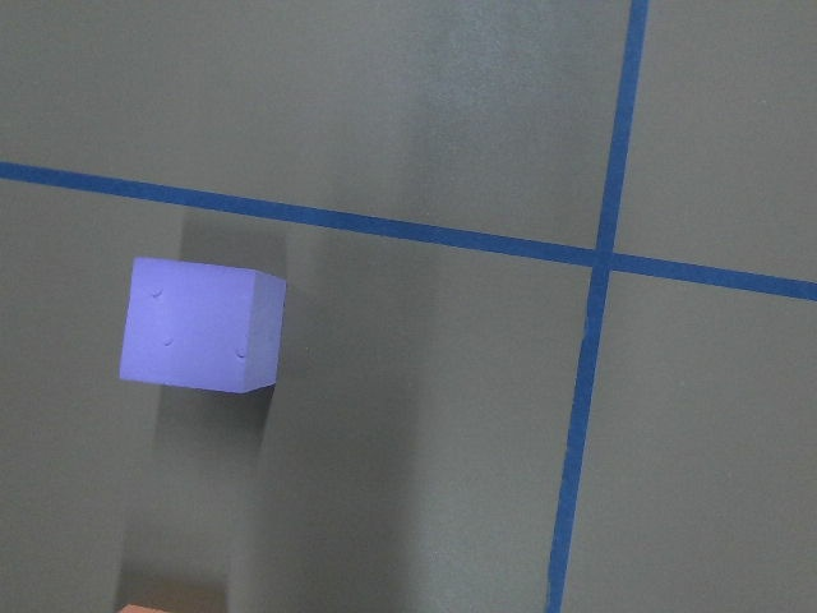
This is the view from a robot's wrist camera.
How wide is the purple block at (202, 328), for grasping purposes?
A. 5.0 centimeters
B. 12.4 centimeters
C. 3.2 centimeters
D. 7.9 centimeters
D
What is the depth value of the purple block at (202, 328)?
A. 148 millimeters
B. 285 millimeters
B
